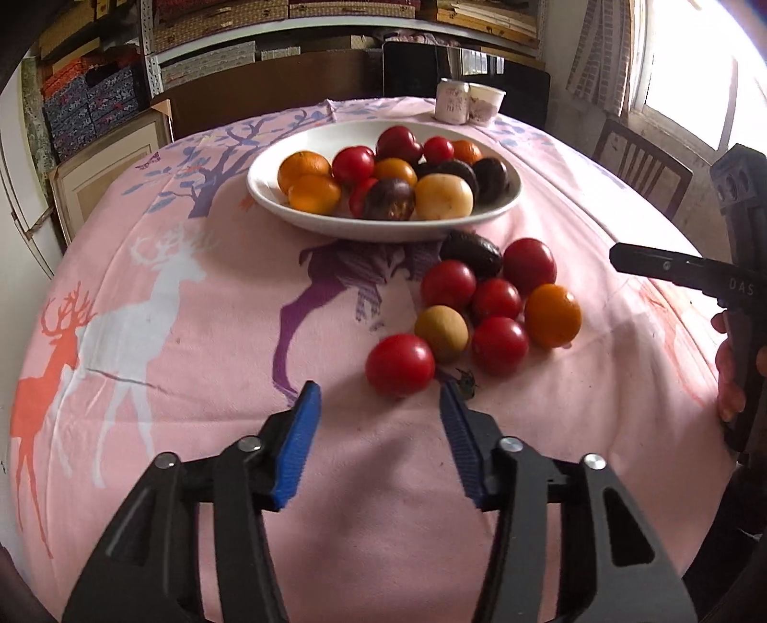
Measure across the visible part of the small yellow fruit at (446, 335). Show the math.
Actual size ≈ 2.8 cm
Edge pixels: (425, 309), (461, 353)
Size in pixels = √((461 - 425)² + (353 - 309)²) = 57 px
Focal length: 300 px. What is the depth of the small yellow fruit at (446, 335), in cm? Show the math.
Depth = focal length × actual size / size in pixels = 300 × 2.8 / 57 = 14.7 cm
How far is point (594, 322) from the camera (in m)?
0.170
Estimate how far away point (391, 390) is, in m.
0.127
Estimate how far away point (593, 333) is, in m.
0.164
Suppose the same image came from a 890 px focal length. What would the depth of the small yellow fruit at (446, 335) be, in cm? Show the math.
Depth = focal length × actual size / size in pixels = 890 × 2.8 / 57 = 43.7 cm
